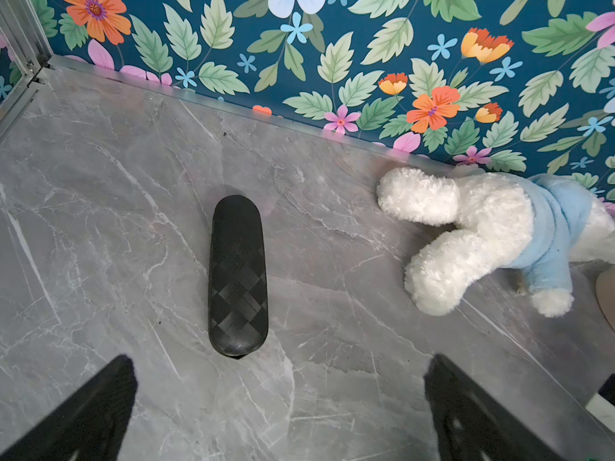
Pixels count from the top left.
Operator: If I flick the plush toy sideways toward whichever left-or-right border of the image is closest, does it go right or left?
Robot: right
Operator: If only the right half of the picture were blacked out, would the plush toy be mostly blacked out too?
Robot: yes
